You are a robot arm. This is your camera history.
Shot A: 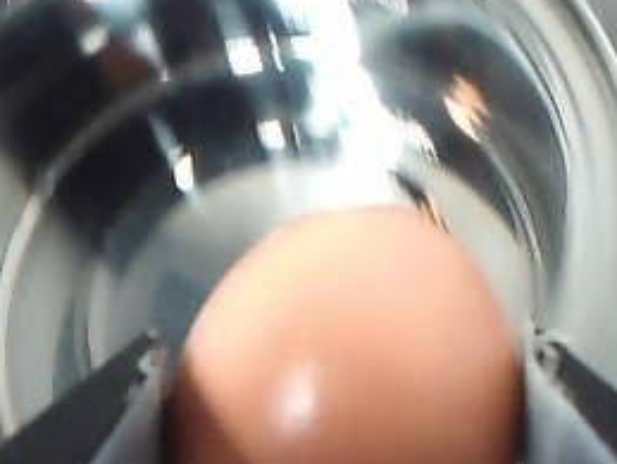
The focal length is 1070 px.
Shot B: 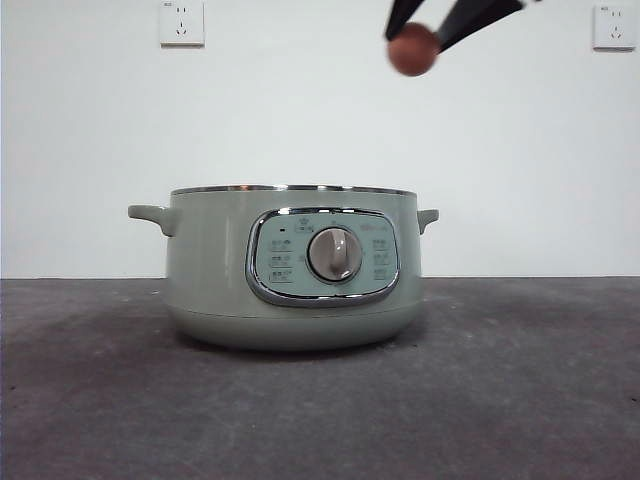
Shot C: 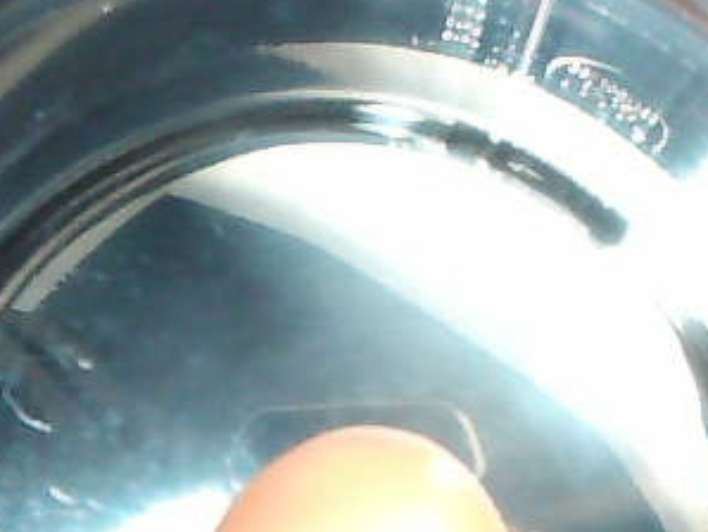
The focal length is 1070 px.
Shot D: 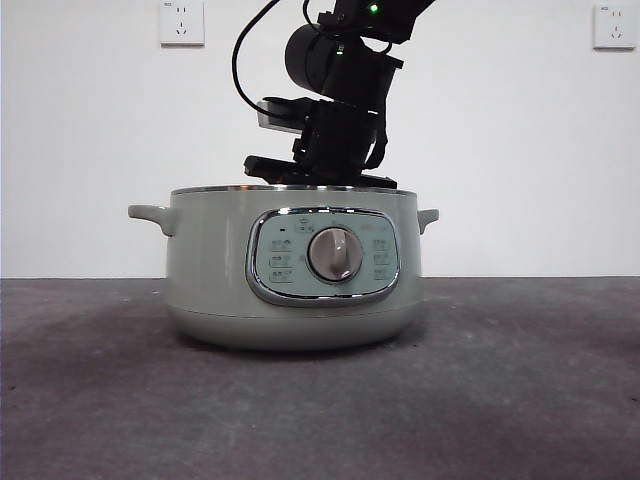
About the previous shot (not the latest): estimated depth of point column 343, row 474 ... 0.119 meters.
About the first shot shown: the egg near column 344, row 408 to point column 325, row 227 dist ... 0.025 meters.
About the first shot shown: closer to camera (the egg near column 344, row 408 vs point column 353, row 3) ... The egg near column 344, row 408.
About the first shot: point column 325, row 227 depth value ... 0.127 meters.
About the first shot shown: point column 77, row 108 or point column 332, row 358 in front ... Point column 332, row 358.
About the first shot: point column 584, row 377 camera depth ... 0.118 meters.
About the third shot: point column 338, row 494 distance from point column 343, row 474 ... 0.003 meters.
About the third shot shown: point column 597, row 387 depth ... 0.180 meters.
